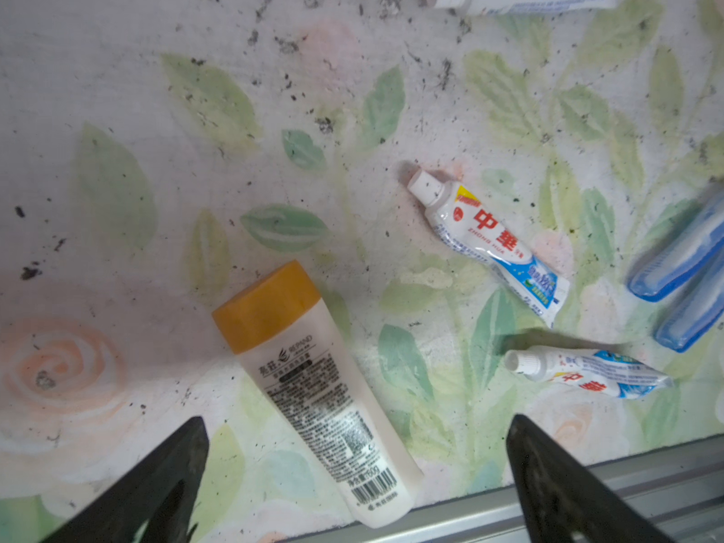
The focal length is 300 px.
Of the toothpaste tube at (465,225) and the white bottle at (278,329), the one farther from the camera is the toothpaste tube.
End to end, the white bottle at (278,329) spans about 0.123 metres.
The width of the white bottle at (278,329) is 0.036 metres.
